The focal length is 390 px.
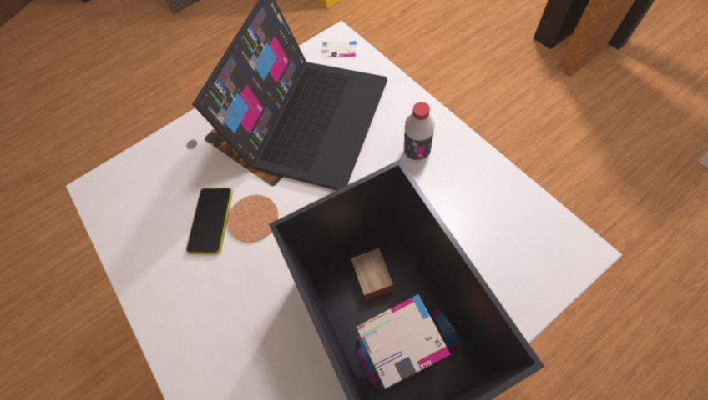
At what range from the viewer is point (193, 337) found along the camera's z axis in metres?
0.670

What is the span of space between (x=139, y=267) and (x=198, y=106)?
333 millimetres

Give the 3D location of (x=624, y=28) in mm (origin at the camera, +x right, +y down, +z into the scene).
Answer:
(1247, -792, 1788)

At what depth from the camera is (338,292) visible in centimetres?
68.1

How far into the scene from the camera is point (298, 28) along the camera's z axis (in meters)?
2.138

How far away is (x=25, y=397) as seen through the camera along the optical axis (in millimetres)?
1392

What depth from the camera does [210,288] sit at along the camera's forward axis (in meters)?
0.707

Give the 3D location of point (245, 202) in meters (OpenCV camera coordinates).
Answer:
(-0.219, 0.004, 0.777)

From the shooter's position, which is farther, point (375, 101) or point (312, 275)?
point (375, 101)

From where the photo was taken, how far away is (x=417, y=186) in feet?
1.696

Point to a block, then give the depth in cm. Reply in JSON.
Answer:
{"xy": [372, 274], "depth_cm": 64.5}

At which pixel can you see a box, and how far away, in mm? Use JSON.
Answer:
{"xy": [402, 341], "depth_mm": 462}

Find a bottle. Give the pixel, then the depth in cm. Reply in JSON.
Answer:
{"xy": [418, 134], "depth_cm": 69.9}

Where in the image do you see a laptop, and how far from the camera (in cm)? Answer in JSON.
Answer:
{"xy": [288, 104], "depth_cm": 86.9}

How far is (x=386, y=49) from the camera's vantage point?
6.590 feet

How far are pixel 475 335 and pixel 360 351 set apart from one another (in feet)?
0.609

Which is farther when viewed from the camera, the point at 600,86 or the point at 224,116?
the point at 600,86

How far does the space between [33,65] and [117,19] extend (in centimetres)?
52.3

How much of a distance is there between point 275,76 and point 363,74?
0.200 m

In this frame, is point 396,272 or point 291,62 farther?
point 291,62

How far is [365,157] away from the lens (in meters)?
0.804
